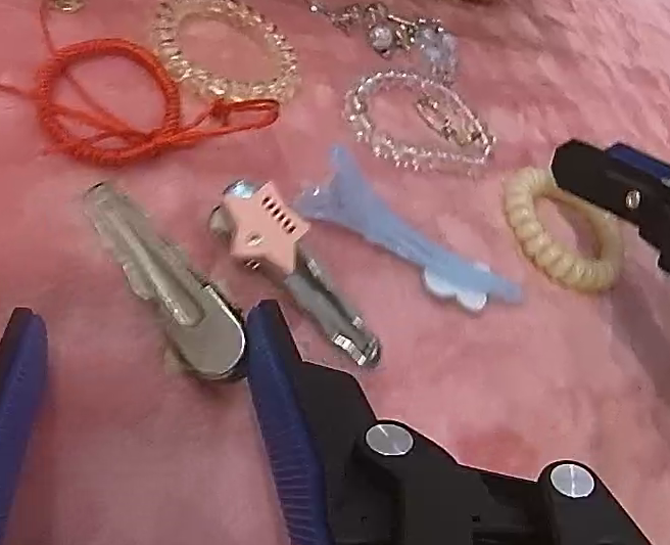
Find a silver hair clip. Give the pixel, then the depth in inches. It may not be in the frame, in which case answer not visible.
[161, 278], 5.3 in

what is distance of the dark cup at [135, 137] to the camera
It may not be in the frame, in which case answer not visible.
not visible

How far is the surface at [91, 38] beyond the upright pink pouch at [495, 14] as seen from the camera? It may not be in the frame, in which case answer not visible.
not visible

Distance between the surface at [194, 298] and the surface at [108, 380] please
1.1 in

